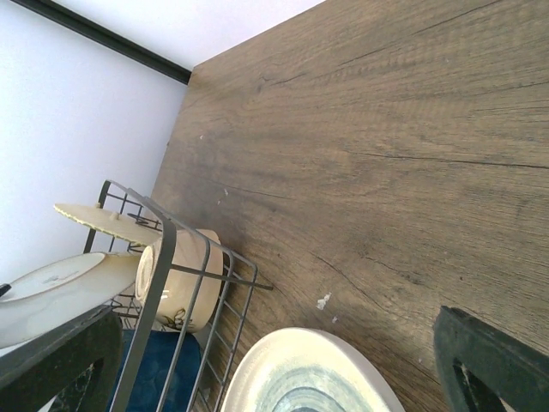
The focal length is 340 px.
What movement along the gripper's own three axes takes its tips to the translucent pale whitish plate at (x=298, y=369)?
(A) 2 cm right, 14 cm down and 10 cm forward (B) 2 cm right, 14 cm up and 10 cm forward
(A)
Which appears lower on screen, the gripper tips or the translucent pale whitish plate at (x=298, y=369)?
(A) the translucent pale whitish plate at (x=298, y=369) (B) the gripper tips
(A)
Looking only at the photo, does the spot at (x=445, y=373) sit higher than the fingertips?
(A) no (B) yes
(A)
